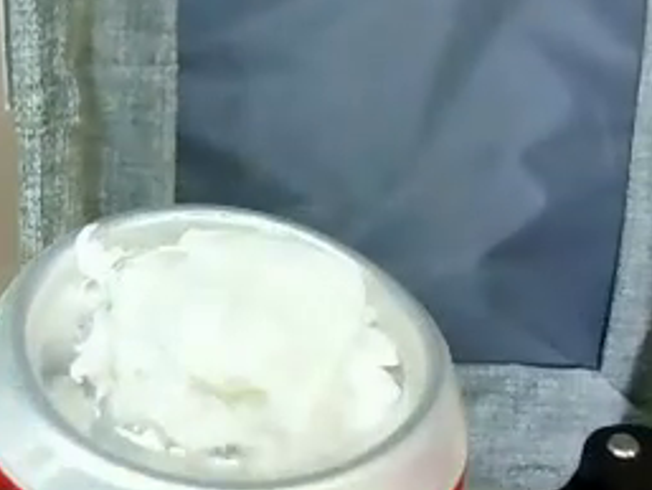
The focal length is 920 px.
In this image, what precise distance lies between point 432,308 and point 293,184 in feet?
0.22

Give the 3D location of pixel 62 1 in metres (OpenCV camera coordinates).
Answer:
(-0.072, -0.067, 0.238)

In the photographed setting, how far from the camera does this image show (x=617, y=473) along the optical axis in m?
0.11

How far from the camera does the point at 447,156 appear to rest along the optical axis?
31.2cm

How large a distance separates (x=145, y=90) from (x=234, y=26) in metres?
0.04

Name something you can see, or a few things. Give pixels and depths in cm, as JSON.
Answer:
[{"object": "red can", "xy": [211, 410], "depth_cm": 10.1}]

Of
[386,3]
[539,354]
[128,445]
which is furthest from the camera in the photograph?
[539,354]

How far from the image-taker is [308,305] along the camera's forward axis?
11.2 centimetres

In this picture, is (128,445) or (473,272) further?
(473,272)

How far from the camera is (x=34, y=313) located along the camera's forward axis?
107 millimetres

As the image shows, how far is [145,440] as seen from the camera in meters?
0.10

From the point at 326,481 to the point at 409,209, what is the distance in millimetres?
227

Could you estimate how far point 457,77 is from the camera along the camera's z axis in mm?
304

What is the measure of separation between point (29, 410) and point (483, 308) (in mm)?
248

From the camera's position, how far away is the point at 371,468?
0.322 ft

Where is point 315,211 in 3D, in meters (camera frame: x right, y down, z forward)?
(-0.003, -0.011, 0.318)

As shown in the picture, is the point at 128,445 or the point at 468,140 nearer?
the point at 128,445

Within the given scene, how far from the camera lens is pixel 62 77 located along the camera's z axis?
244mm
